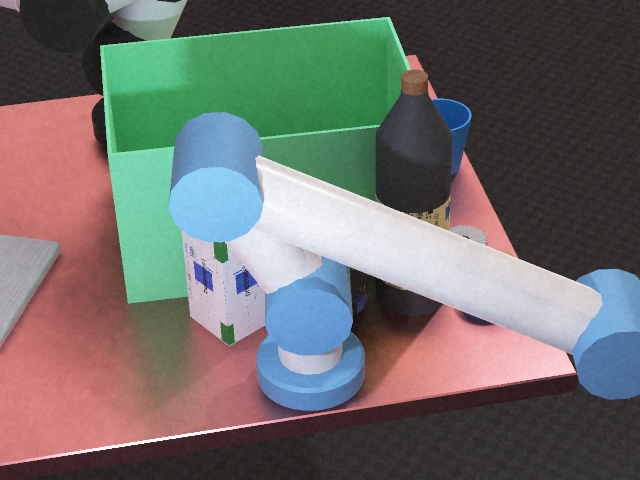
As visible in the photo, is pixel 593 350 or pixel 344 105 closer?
pixel 593 350

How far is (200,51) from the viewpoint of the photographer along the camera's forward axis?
1919 mm

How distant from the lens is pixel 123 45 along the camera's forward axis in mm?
1896

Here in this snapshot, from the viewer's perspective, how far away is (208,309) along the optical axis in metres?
1.753

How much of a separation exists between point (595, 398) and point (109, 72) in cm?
115.7

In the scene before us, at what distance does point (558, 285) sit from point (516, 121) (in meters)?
1.865

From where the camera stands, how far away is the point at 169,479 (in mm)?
2493

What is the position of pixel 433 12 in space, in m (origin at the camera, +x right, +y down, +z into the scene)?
(0.292, -0.585, 3.782)

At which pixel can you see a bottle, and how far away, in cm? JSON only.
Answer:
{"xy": [413, 175], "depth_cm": 166.5}

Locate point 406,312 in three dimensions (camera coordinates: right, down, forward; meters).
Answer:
(0.105, 0.088, 1.787)

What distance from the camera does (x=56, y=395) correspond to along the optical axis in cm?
169.3

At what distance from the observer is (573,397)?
2628mm

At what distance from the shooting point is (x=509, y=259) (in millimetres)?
1537

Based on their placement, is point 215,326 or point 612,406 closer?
point 215,326

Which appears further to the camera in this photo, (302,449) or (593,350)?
(302,449)

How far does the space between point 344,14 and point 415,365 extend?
7.194 feet

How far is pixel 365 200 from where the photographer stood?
153.1 centimetres

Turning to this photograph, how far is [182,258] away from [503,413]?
98.6 cm
